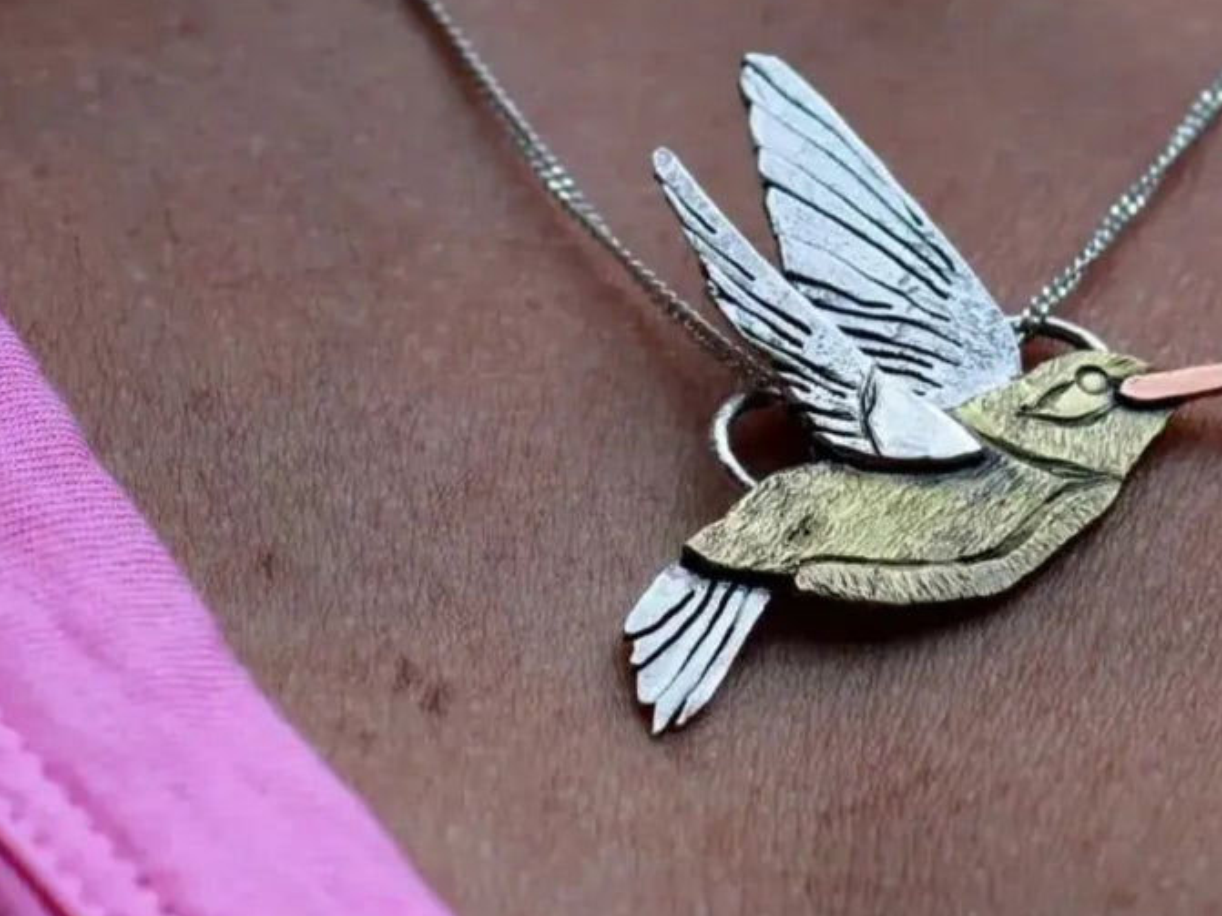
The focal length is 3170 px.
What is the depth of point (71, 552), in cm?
17.6
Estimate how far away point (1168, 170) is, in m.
0.217
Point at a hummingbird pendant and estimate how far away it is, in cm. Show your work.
Pixel: (889, 407)
Endpoints: (687, 720), (931, 223)
Size in pixels = √((931 − 687)² + (720 − 223)²) = 554 px
Physical size ≈ 3.5 cm
Distance from the camera = focal length × physical size / size in pixels = 3170 × 3.5 / 554 = 20.0 cm
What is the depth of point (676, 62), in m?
0.224
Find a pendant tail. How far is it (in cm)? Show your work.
Pixel: (689, 640)
Endpoints: (649, 729), (722, 576)
Size in pixels = √((722 − 649)² + (729 − 576)²) = 170 px
Physical size ≈ 1.0 cm
Distance from the camera = focal length × physical size / size in pixels = 3170 × 1.0 / 170 = 18.6 cm
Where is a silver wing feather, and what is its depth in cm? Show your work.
Pixel: (869, 244)
Endpoints: (742, 64), (978, 388)
Size in pixels = √((978 − 742)² + (388 − 64)²) = 401 px
Physical size ≈ 2.6 cm
Distance from the camera = focal length × physical size / size in pixels = 3170 × 2.6 / 401 = 20.6 cm
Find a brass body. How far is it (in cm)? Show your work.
Pixel: (949, 508)
Endpoints: (700, 567), (1166, 419)
Size in pixels = √((1166 − 700)² + (567 − 419)²) = 489 px
Physical size ≈ 3.0 cm
Distance from the camera = focal length × physical size / size in pixels = 3170 × 3.0 / 489 = 19.4 cm
